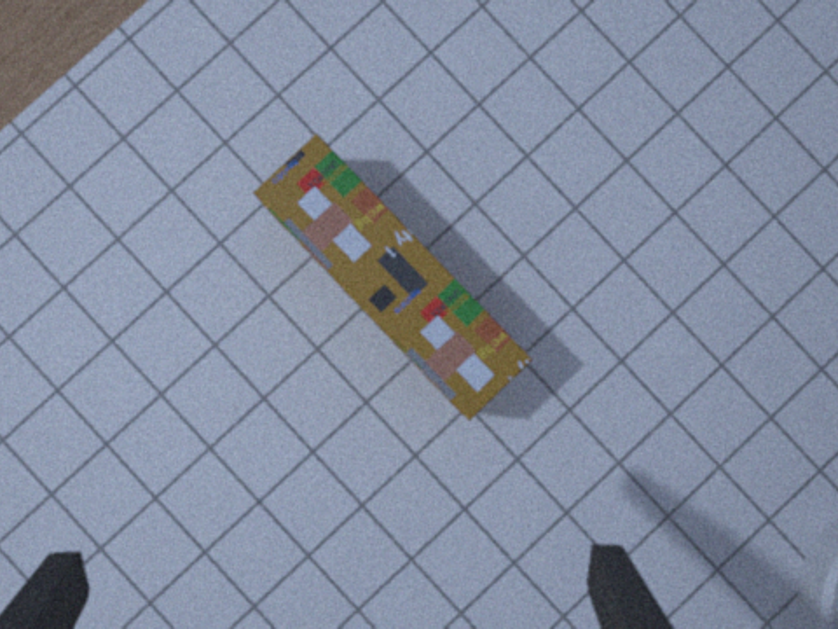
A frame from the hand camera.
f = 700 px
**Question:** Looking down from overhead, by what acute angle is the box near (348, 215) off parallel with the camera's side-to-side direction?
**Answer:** 46°

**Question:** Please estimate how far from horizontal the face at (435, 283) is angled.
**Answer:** 0°

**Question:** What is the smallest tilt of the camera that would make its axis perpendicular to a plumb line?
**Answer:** 86°

